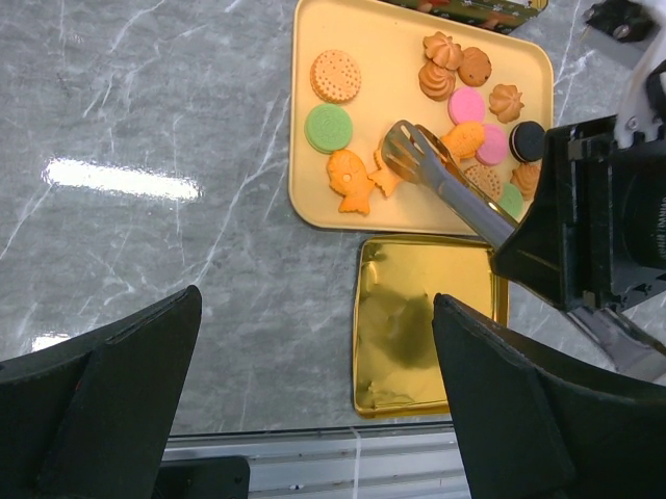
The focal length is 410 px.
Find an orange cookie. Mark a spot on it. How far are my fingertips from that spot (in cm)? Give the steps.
Where the fingertips would meet: pixel (315, 300), depth: about 14.9 cm
Orange cookie: pixel (334, 72), depth: about 37.1 cm
Forward = object depth - fingertip depth = 37.1 - 14.9 = 22.2 cm
Right of the fingertips: about 0.9 cm
Down from the fingertips: about -18.2 cm
Straight-line distance = sqrt(forward^2 + right^2 + down^2) = sqrt(22.2^2 + 0.9^2 + (-18.2)^2) = 28.7 cm
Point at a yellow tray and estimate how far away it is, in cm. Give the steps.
Position in the image: (403, 269)
Opposite edges: (430, 236), (430, 413)
Span in pixels = 413 - 236 = 177 px
Real span: about 18.0 cm
Distance = focal length * real span / span in pixels = 410 * 18.0 / 177 = 41.7 cm
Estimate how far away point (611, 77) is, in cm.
51.6
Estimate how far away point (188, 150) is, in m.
0.340
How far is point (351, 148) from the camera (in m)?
0.388
